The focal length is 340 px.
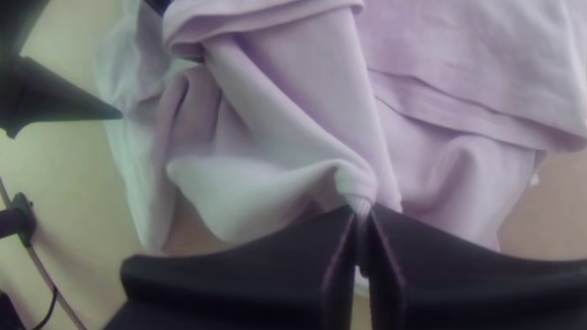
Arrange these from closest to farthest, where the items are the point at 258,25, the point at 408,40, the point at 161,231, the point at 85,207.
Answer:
the point at 258,25, the point at 408,40, the point at 161,231, the point at 85,207

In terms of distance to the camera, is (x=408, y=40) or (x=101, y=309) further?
(x=101, y=309)

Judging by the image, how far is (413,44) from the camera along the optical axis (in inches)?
7.53

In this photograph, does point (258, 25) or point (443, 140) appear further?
point (443, 140)

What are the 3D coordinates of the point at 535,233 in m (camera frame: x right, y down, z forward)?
(0.180, 0.060, 0.209)

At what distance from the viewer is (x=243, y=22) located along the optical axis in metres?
0.148

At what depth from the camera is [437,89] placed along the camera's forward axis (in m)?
0.184

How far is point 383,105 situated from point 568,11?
0.481 ft

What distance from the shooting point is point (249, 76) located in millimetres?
141

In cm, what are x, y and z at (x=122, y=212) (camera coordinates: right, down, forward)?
(-14.8, 4.4, 26.4)

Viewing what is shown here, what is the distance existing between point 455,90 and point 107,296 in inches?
13.74

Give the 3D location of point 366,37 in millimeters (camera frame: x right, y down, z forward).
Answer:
(43, -78, 195)

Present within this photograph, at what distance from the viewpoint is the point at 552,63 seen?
0.152 metres

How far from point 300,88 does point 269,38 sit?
0.098 feet

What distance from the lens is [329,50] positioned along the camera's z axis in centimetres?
13.4

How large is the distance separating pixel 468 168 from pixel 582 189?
13.8 cm

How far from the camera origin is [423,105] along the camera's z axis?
18.8 cm

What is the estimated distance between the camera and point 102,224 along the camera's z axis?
27.1 cm

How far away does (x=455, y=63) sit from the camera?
0.182 metres

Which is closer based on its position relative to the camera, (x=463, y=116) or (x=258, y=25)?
(x=258, y=25)

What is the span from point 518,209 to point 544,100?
3.63 inches

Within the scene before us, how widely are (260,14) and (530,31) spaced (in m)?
0.163

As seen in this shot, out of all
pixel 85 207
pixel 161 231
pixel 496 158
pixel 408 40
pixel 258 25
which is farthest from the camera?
pixel 85 207
